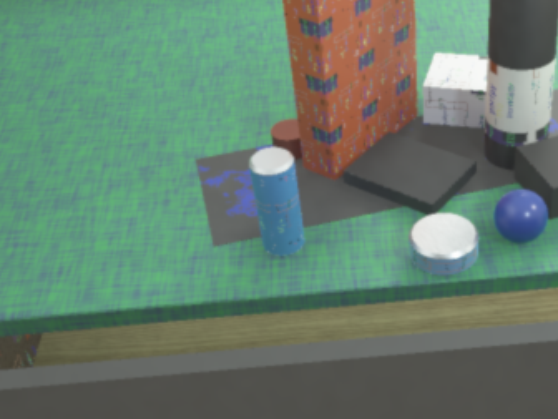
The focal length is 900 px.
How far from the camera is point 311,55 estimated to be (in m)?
1.141

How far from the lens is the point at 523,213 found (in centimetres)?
105.5

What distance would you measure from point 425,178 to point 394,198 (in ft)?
0.165

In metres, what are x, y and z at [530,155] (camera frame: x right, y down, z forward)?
(0.329, -0.071, 1.153)

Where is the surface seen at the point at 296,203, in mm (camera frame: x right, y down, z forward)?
(23, -7, 1095)

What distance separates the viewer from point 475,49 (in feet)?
4.884

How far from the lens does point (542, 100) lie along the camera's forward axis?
1.154m

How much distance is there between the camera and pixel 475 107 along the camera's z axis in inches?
50.66

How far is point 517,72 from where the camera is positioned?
44.28 inches

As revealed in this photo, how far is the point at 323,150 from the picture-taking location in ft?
4.024

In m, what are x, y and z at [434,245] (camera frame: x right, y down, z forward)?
(0.187, 0.042, 1.064)

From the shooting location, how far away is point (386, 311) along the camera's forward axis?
219.3cm

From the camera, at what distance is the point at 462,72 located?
1.311 m
